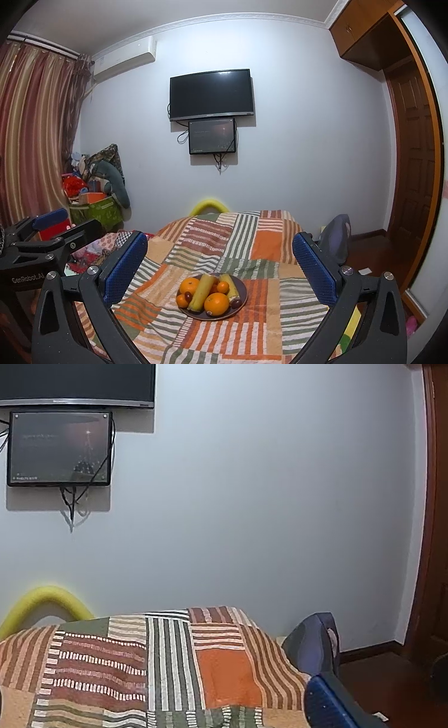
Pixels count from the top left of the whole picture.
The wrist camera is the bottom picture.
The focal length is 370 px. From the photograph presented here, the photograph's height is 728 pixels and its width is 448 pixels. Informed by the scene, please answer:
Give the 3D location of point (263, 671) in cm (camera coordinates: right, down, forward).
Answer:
(9.2, 26.5, 75.5)

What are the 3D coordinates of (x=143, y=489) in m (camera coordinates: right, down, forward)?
(-0.320, -0.228, 1.441)

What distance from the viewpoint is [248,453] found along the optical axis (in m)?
1.608

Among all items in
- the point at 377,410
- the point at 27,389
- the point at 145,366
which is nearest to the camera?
the point at 27,389

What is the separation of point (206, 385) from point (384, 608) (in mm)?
1673

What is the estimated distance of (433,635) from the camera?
77.44 inches

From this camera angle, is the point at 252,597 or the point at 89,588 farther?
the point at 252,597

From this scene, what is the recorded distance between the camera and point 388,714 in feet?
5.234

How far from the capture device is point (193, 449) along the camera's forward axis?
1.502 meters

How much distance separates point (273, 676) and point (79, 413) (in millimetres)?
1105

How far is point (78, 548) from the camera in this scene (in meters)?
1.367

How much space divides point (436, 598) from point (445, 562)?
0.222m

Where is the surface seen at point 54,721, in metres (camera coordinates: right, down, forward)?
(-0.259, 0.278, 0.486)

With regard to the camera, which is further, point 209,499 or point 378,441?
point 378,441

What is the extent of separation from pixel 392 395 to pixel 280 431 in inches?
36.52

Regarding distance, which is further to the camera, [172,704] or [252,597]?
[252,597]

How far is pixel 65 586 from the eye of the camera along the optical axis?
136.4cm

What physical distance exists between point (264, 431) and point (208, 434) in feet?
0.914

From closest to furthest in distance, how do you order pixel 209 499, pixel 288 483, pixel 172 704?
1. pixel 172 704
2. pixel 209 499
3. pixel 288 483

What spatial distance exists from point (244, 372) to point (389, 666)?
6.174 ft

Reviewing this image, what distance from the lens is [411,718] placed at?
155.6 centimetres

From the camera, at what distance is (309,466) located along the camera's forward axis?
5.750ft

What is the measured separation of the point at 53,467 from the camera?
1.210 meters
